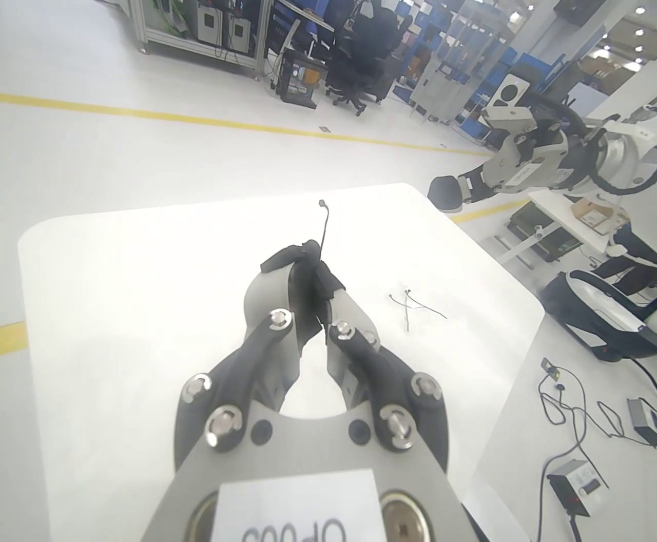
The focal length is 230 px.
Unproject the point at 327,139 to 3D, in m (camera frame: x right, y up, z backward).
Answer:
(0.129, 1.430, -2.527)

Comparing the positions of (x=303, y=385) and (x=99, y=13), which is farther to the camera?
(x=99, y=13)

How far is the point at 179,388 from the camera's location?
26.3 cm

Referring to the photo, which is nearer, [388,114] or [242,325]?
[242,325]

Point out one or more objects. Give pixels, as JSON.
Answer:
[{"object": "crossed loose ties", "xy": [410, 306]}]

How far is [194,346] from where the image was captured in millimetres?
293

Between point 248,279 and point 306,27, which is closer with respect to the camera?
point 248,279

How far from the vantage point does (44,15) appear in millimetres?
1950

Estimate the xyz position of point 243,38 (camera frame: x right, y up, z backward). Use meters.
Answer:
(-0.783, 2.495, -2.473)

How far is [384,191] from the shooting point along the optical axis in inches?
29.97

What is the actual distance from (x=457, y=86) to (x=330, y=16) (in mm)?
3245

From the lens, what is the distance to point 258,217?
0.473m

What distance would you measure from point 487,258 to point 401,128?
395.8cm

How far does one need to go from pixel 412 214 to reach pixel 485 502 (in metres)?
0.812

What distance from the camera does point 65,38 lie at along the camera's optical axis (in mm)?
1856

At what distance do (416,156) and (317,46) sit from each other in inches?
74.49

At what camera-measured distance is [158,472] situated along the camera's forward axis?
0.219 meters

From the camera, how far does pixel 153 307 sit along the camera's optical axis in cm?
30.3
